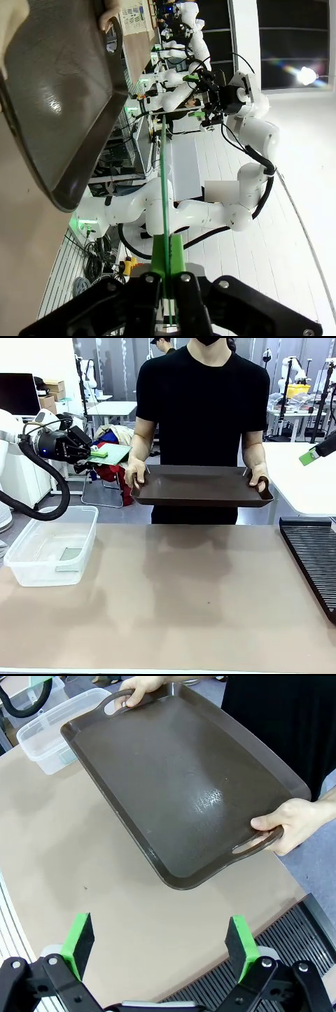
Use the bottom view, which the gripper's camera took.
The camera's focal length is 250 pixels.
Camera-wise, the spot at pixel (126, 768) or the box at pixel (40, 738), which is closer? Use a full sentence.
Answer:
Between the spot at pixel (126, 768) and the box at pixel (40, 738), the lens is nearest to the spot at pixel (126, 768).
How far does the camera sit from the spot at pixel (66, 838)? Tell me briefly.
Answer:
The spot at pixel (66, 838) sits 59.7 cm from the camera.
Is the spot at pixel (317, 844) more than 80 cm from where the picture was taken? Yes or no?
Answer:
Yes
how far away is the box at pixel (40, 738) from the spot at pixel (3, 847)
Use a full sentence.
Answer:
distance from the spot at pixel (3, 847) to the box at pixel (40, 738) is roughly 39.4 cm
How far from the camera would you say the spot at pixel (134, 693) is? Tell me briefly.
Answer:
The spot at pixel (134, 693) sits 47.2 cm from the camera.
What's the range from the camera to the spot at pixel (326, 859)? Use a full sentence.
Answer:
The camera is separated from the spot at pixel (326, 859) by 147.6 cm.
